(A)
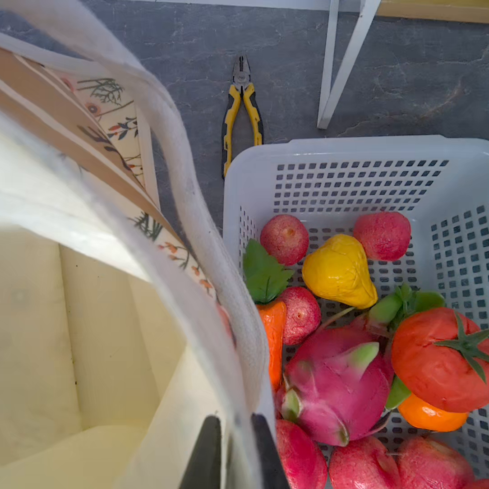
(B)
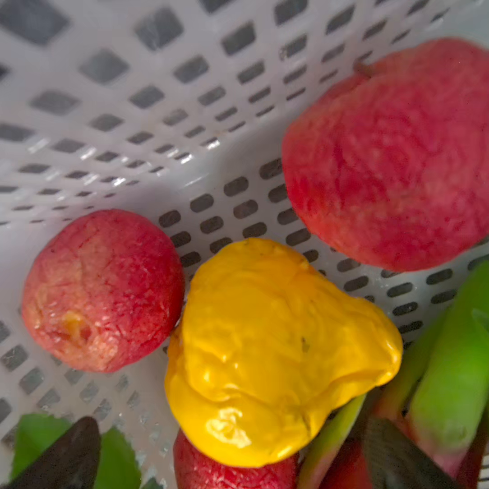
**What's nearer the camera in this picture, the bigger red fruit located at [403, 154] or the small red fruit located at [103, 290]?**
bigger red fruit

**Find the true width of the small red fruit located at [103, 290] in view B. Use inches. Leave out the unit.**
2.0

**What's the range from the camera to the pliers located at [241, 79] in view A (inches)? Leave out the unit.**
16.2

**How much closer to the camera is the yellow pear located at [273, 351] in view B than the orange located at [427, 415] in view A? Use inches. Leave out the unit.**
7.6

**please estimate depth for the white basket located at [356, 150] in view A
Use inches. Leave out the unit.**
11.2

